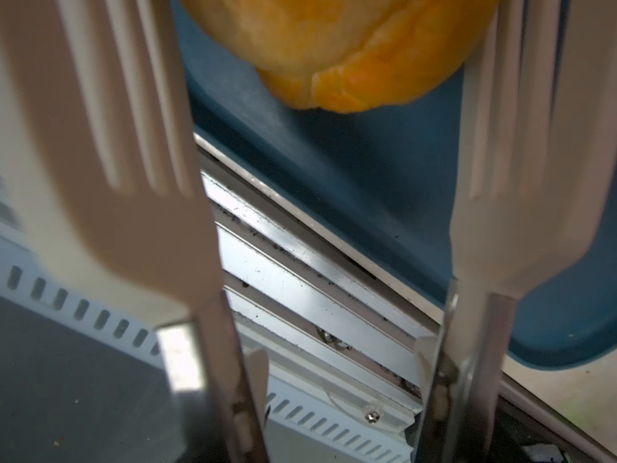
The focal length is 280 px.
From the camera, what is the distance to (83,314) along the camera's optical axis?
178 mm

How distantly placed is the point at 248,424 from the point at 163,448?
0.760 feet

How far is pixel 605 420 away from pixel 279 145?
0.982ft

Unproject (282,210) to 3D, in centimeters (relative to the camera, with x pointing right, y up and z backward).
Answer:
(-1.2, 1.0, -14.0)

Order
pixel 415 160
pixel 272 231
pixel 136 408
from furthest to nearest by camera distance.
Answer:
pixel 136 408
pixel 272 231
pixel 415 160

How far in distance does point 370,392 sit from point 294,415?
5.8cm

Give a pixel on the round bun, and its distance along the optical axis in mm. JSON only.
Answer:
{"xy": [333, 46], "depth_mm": 57}

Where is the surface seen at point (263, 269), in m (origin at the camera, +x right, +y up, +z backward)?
(-0.022, -0.019, -0.154)

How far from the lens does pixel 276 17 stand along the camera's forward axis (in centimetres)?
5.5

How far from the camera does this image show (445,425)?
0.061m

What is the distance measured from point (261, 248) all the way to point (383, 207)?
6.5 cm

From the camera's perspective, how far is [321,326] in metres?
0.169

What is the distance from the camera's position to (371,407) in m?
0.192

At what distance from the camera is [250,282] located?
159 millimetres

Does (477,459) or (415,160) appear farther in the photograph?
(415,160)

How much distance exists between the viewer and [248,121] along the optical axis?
116mm

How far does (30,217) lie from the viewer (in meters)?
0.048

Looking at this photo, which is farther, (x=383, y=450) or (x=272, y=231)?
(x=383, y=450)
